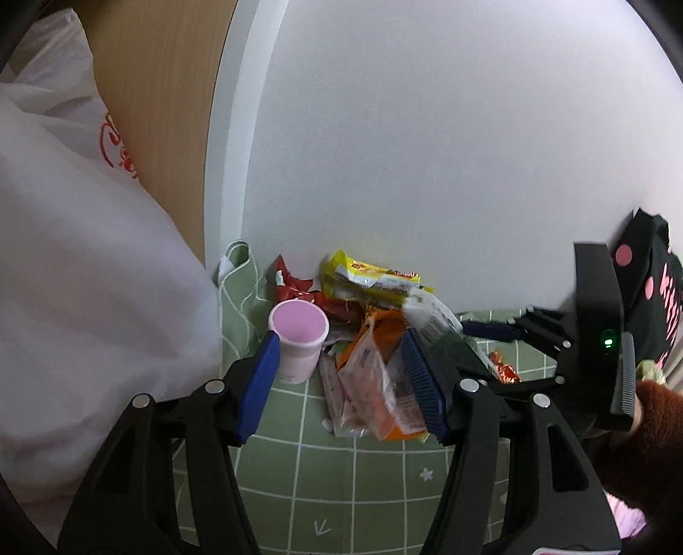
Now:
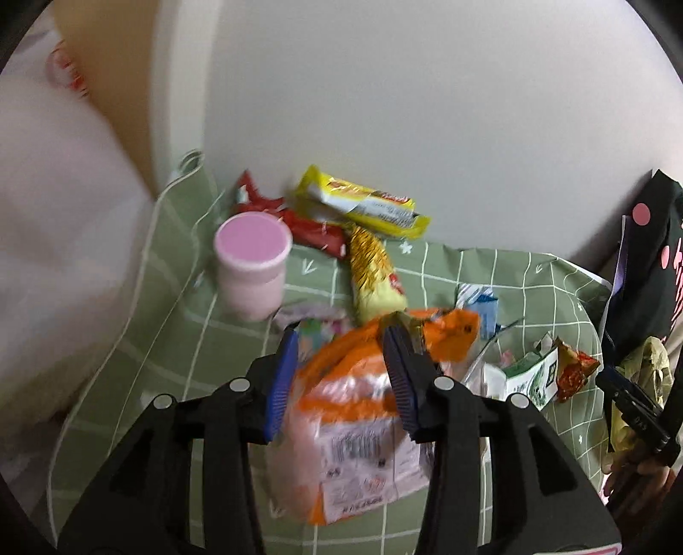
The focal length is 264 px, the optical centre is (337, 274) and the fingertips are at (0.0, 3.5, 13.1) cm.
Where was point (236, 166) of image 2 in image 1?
[271, 252]
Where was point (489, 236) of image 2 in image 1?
[488, 297]
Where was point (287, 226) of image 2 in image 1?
[320, 307]
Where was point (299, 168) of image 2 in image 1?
[327, 253]
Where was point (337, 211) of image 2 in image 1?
[360, 288]
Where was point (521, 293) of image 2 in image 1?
[514, 347]
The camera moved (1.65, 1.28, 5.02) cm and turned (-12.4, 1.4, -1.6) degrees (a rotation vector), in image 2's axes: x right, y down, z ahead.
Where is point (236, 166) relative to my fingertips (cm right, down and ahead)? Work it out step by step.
Match in image 1: (271, 252)
Lens distortion: too large to triangulate
Depth by eye ≈ 21.6 cm
Right of the camera ≈ -9.3 cm
Down from the camera ≈ -9.9 cm
Offset = (right, down, depth) - fingertips = (-9.3, -9.9, 21.6) - (0.0, 3.5, 13.1) = (-9.3, -13.4, 8.5) cm
If I closed now, would that point be between the fingertips? no
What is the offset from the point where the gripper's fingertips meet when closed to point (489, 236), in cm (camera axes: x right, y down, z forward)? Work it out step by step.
Match in image 1: (488, 297)
Lens distortion: too large to triangulate
Depth by eye ≈ 27.1 cm
Right of the camera ≈ 17.9 cm
Down from the camera ≈ -4.4 cm
Offset = (right, down, depth) - fingertips = (17.9, -4.4, 27.1) - (0.0, 3.5, 13.1) = (17.9, -7.9, 14.0) cm
If I closed now, would that point be between the fingertips? no
